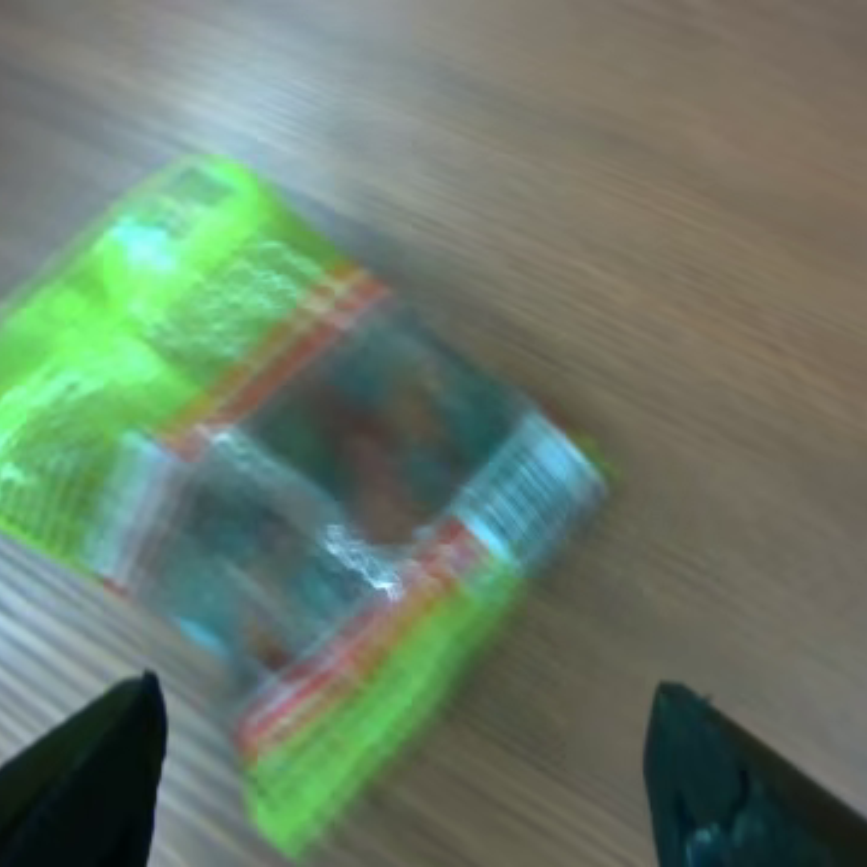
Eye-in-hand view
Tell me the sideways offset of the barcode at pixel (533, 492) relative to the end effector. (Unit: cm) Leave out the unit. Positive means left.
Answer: -3.4
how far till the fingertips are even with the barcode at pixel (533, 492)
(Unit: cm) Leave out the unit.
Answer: 11.2
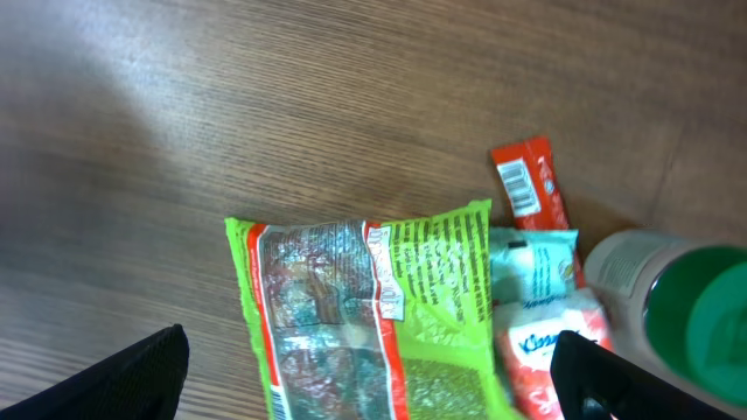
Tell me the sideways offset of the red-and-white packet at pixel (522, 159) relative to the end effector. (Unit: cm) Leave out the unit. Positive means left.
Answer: -9.0
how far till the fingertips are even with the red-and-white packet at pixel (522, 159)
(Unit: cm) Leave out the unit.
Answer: 14.5
